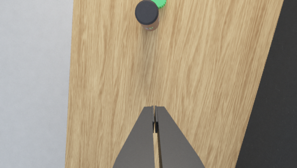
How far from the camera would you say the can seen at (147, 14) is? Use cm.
36.9
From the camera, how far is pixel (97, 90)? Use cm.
55.3
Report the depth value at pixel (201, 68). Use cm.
51.4
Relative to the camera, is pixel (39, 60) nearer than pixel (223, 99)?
No.
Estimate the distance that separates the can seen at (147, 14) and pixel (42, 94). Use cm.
138.7
